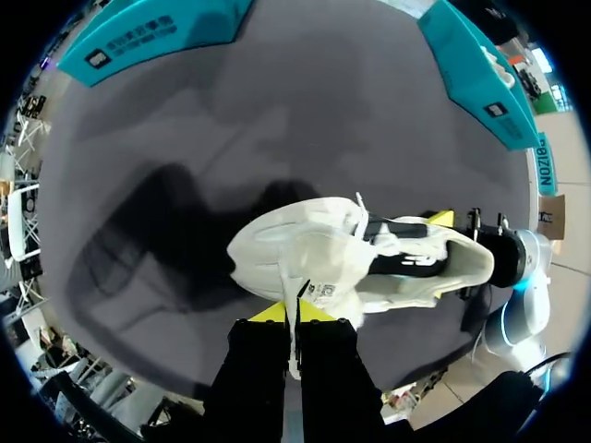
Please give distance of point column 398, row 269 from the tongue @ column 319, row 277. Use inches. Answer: About 5.5 inches, straight-line.
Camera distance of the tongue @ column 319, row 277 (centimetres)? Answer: The depth is 11.5 centimetres.
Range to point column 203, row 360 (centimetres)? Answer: Depth: 22.7 centimetres.
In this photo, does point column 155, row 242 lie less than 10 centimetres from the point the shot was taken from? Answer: No.
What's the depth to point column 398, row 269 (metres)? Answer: Looks like 0.203 metres.
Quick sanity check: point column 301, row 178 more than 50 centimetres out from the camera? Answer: No.
